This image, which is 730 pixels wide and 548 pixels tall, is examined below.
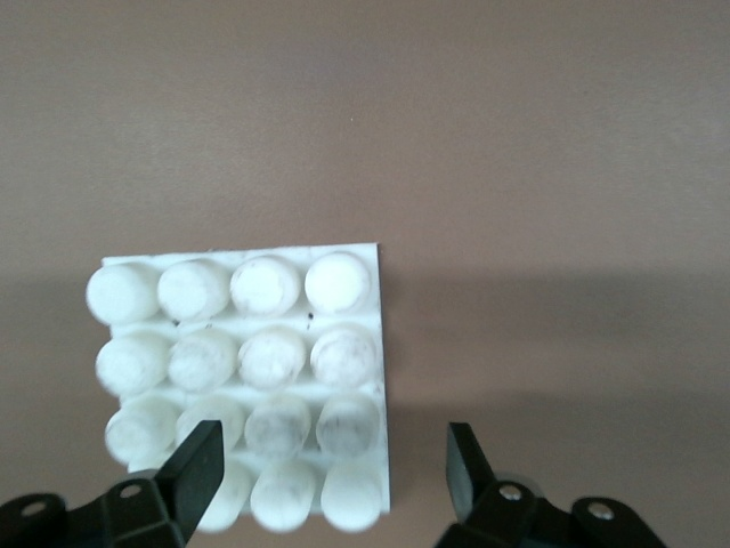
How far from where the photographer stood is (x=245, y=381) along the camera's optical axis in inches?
7.55

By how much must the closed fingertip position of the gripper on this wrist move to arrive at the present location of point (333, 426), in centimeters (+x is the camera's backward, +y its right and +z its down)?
(-2.7, -0.4, 0.5)

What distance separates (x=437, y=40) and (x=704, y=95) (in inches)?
4.40

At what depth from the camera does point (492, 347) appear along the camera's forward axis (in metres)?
0.198

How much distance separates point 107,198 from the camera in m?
0.203

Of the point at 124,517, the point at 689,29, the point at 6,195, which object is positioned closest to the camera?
the point at 124,517

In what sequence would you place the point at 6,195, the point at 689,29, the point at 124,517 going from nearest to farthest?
the point at 124,517 → the point at 689,29 → the point at 6,195

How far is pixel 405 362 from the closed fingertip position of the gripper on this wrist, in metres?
0.052

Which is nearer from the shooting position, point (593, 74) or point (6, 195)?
point (593, 74)

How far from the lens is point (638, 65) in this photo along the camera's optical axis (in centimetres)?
18.0

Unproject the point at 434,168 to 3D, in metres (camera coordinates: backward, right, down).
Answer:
(-0.191, 0.029, -0.046)

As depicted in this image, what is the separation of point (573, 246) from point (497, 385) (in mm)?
70

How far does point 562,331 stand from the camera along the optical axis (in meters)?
0.195

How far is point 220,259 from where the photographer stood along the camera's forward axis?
7.87 inches

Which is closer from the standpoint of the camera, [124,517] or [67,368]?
[124,517]

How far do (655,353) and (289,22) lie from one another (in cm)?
21.5

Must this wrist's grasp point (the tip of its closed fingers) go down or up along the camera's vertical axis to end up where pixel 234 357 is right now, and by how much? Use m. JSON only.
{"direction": "up", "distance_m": 0.022}

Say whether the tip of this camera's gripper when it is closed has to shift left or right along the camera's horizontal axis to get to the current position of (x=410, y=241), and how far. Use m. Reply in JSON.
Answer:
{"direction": "right", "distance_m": 0.029}

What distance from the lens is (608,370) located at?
0.195 metres

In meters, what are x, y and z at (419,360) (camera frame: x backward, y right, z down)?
(-0.202, 0.023, 0.039)

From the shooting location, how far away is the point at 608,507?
98 mm

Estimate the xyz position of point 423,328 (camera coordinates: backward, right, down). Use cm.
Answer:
(-20.0, 2.5, 2.4)

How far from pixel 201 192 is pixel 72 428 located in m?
0.137

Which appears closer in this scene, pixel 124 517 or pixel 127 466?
pixel 124 517

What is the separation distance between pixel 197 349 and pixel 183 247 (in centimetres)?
4.9

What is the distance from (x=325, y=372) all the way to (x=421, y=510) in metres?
0.086

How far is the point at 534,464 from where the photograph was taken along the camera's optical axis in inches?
7.98
